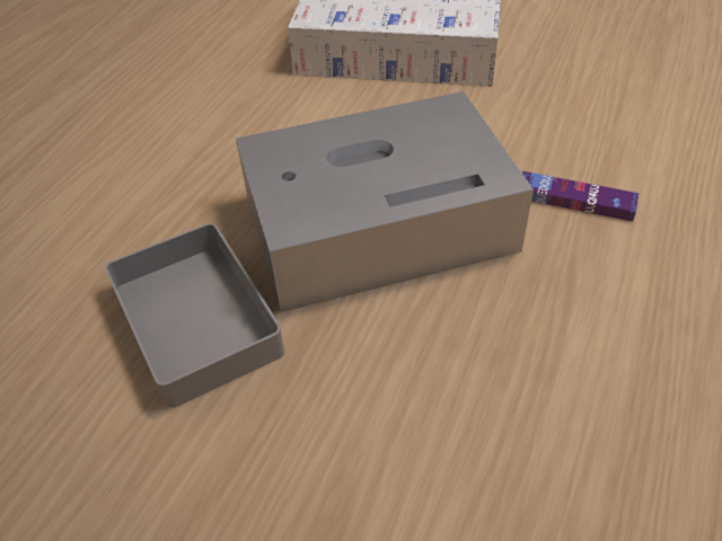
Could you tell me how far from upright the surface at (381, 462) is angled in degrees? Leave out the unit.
90

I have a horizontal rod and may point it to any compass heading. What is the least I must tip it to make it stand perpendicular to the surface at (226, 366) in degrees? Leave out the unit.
0

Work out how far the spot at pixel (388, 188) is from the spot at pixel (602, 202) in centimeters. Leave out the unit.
20

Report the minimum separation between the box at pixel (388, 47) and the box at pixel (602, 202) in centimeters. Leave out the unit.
15

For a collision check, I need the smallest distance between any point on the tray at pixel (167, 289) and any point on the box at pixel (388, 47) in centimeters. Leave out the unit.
27

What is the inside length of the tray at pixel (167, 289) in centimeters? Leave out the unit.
13

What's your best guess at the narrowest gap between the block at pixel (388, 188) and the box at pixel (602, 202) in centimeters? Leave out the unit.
2

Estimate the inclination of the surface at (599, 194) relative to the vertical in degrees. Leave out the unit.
90

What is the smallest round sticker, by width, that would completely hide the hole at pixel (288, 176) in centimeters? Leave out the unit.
1

